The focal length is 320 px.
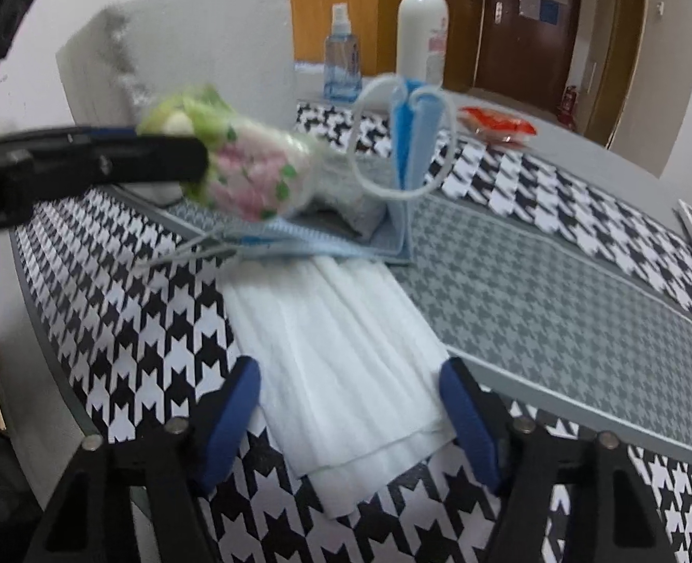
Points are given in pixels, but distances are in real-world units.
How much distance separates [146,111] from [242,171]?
12.5cm

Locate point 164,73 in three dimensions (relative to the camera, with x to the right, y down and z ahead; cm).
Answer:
(-11.8, -13.4, 14.8)

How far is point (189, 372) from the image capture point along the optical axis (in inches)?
5.00

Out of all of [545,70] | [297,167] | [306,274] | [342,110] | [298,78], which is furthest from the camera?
[545,70]

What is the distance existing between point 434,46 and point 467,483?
331 millimetres

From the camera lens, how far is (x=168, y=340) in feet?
0.452

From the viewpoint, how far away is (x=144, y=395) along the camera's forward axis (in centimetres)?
11.8

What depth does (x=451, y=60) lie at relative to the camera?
1999 mm

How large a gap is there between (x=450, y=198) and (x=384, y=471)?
0.175 meters

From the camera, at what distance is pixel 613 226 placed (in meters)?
0.190

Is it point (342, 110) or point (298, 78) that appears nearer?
point (342, 110)

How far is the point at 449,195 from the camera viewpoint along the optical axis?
0.208 m

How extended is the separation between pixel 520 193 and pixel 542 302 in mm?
108

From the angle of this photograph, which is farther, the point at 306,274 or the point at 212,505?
the point at 306,274

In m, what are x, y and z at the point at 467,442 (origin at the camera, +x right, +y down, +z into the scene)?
(0.036, 0.048, 0.080)

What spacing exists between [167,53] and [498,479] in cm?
26.0

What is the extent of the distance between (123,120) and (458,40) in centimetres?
285.4

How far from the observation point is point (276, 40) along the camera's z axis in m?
0.212

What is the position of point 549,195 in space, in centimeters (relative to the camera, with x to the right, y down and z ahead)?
(16.5, -6.9, 21.3)

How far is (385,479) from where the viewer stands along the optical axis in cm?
9.8

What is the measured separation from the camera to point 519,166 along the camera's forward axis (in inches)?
9.52

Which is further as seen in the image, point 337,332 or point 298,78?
point 298,78

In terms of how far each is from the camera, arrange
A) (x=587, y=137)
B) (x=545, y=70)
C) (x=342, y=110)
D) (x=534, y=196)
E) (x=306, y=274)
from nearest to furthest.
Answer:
1. (x=306, y=274)
2. (x=534, y=196)
3. (x=342, y=110)
4. (x=587, y=137)
5. (x=545, y=70)
